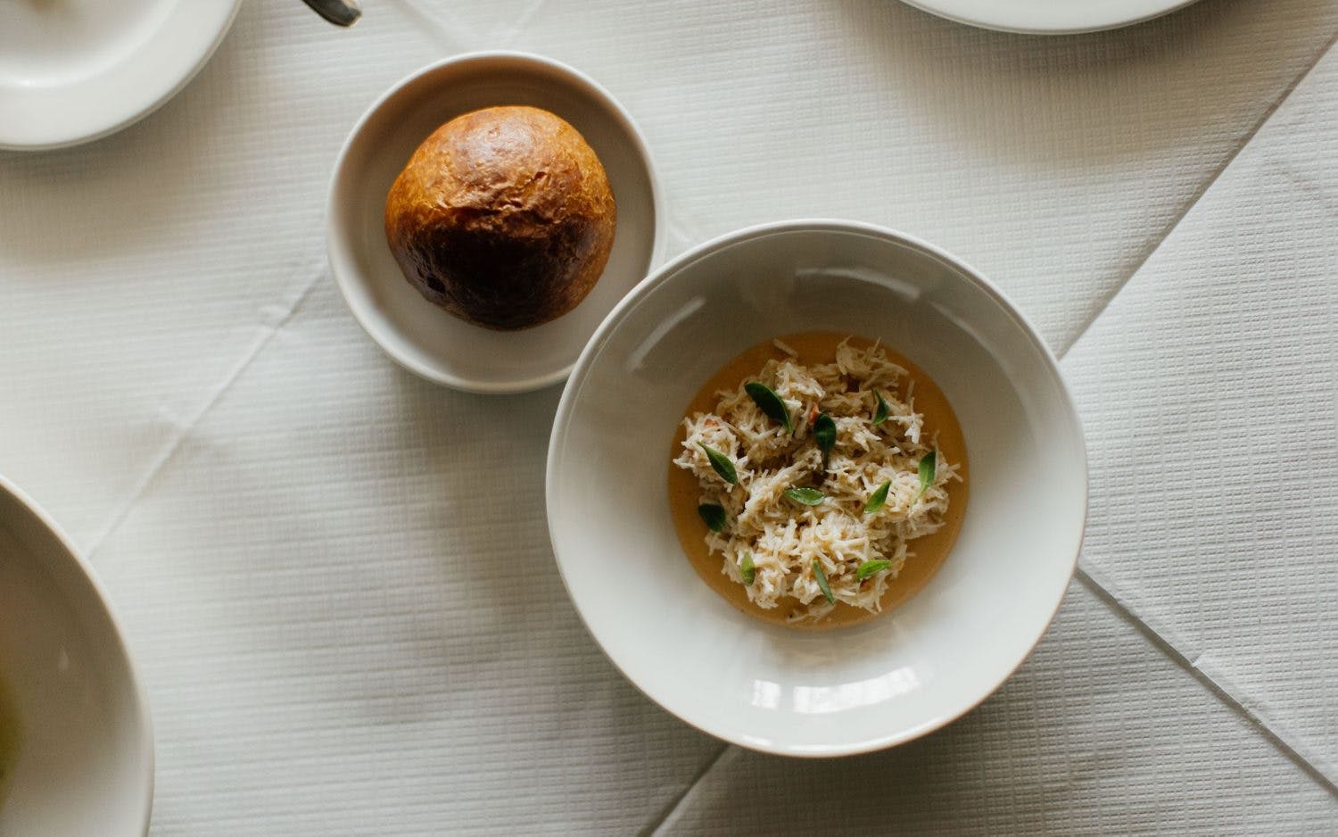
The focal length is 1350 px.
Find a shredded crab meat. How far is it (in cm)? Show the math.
Location: (840, 483)
Edges: (792, 617), (856, 348)
Size in pixels = sqrt((856 - 792)**2 + (617 - 348)**2) = 277 px
Physical size ~ 11.1 cm
Depth = focal length * physical size / size in pixels = 1350 * 11.1 / 277 = 54.1 cm
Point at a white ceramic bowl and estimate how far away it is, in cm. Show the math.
Location: (887, 647)
Edges: (566, 390), (1060, 591)
Size in pixels = sqrt((1060 - 566)**2 + (591 - 390)**2) = 533 px
Physical size ~ 21.4 cm
Depth = focal length * physical size / size in pixels = 1350 * 21.4 / 533 = 54.2 cm
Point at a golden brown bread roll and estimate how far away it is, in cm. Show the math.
Location: (503, 217)
Edges: (385, 219), (615, 214)
Size in pixels = sqrt((615 - 385)**2 + (219 - 214)**2) = 230 px
Physical size ~ 9.0 cm
Depth = focal length * physical size / size in pixels = 1350 * 9.0 / 230 = 52.8 cm
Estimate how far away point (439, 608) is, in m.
0.588
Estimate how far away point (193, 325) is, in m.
0.594
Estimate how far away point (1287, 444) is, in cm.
57.7
